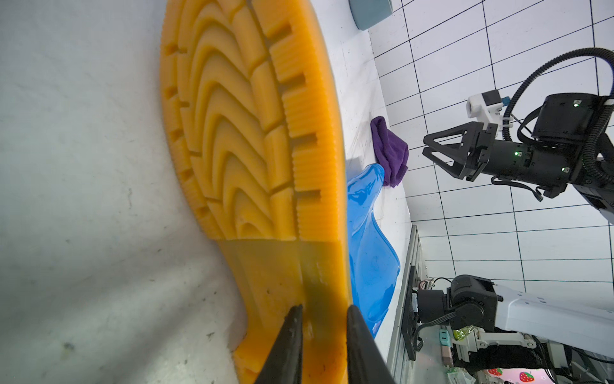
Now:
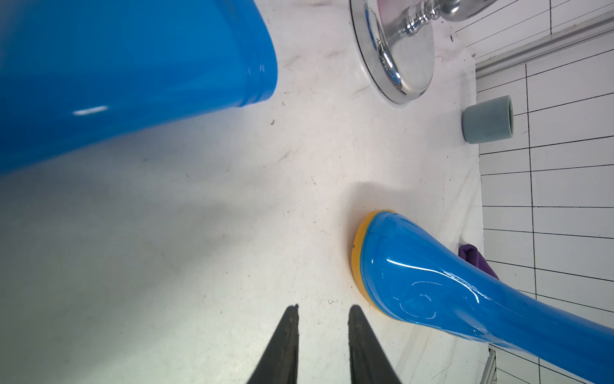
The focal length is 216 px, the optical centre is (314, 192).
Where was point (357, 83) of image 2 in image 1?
out of view
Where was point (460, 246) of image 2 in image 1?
[371, 120]
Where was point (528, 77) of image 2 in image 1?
out of view
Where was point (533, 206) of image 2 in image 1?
[420, 91]
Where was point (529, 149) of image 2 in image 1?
[408, 40]
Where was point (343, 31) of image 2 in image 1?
out of view
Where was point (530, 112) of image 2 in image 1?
[403, 6]
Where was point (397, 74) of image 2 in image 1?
out of view
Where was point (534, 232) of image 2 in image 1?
[424, 113]
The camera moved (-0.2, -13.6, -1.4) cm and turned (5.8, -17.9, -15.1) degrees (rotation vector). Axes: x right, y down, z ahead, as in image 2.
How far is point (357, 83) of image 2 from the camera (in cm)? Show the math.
In image 1: out of view, so can't triangulate
Depth ≈ 20.3 cm
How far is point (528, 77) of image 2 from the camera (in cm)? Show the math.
In image 1: out of view, so can't triangulate
Depth ≈ 52.5 cm
